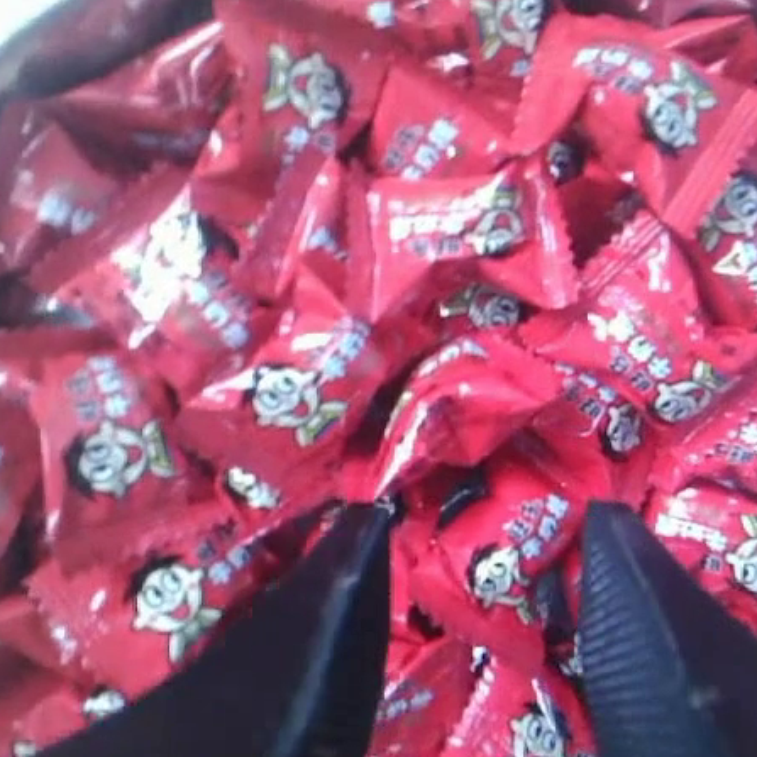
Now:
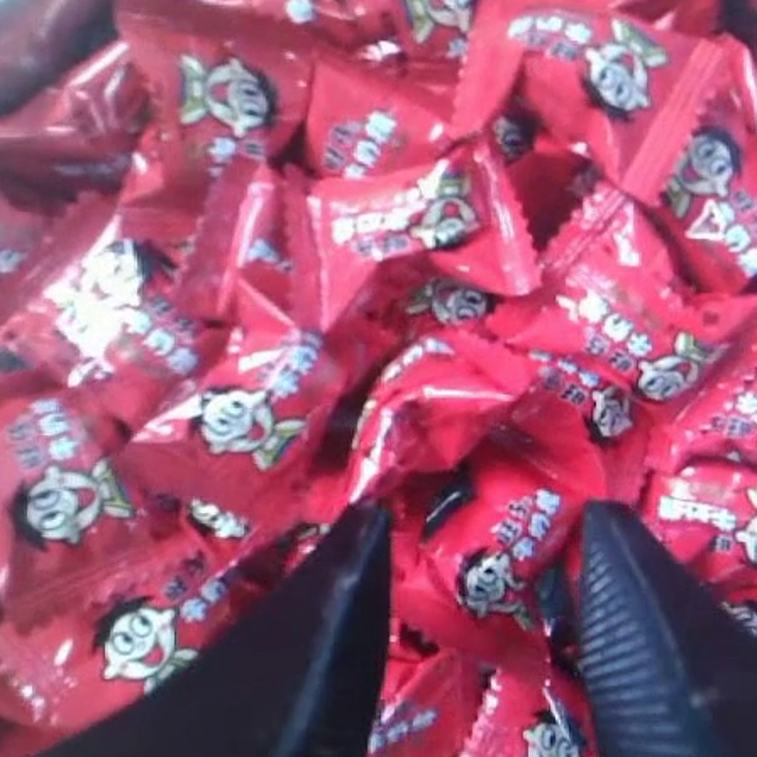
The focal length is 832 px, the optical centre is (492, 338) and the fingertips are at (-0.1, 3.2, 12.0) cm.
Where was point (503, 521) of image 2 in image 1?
[515, 519]
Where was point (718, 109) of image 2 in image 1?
[754, 154]
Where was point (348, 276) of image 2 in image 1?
[400, 273]
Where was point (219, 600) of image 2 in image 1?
[243, 567]
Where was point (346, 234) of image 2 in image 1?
[403, 232]
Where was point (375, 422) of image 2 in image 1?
[410, 413]
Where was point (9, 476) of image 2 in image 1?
[66, 427]
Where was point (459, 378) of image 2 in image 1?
[491, 380]
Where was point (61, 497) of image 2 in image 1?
[112, 451]
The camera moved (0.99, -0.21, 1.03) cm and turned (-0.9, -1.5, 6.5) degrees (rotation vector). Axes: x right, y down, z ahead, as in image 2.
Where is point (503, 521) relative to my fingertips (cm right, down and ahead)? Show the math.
Match in image 1: (515, 519)
Lens distortion: small
Without the rotation = (515, 519) rotated by (0.9, 1.5, -6.5) degrees = (556, 501)
Disparity in x = 556 − 503 = 53 px
Pixels from centre = 556 − 492 = 64 px
Depth = (focal length × move right − pixels from centre × move ahead) ÷ disparity = (832 × 0.99 − 64 × 1.03) ÷ 53 = (823.68 − 65.92) ÷ 53 = 757.76 ÷ 53 = 14.3 cm
Right of the camera = (x − centre x) × depth ÷ focal length = (503 − 492) × 14.3 ÷ 832 = 0.2 cm
Down from the camera = (y − centre y) × depth ÷ focal length = (521 − 338) × 14.3 ÷ 832 = 3.1 cm
Offset = (right, down, depth) − fingertips = (0.2, 3.1, 14.3) − (-0.1, 3.2, 12.0) = (0.3, -0.1, 2.3) cm
If I closed now, would that point be between the fingertips? no
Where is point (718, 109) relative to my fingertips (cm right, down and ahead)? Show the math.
Match in image 1: (754, 154)
Lens distortion: small
Without the rotation = (754, 154) rotated by (0.9, 1.5, -6.5) degrees = (756, 109)
Disparity in x = 756 − 718 = 38 px
Pixels from centre = 756 − 492 = 264 px
Depth = (focal length × move right − pixels from centre × move ahead) ÷ disparity = (832 × 0.99 − 264 × 1.03) ÷ 38 = (823.68 − 271.92) ÷ 38 = 551.76 ÷ 38 = 14.5 cm
Right of the camera = (x − centre x) × depth ÷ focal length = (718 − 492) × 14.5 ÷ 832 = 3.9 cm
Down from the camera = (y − centre y) × depth ÷ focal length = (109 − 338) × 14.5 ÷ 832 = -4.0 cm
Offset = (right, down, depth) − fingertips = (3.9, -4.0, 14.5) − (-0.1, 3.2, 12.0) = (4.0, -7.2, 2.5) cm
If I closed now, would that point be between the fingertips? no
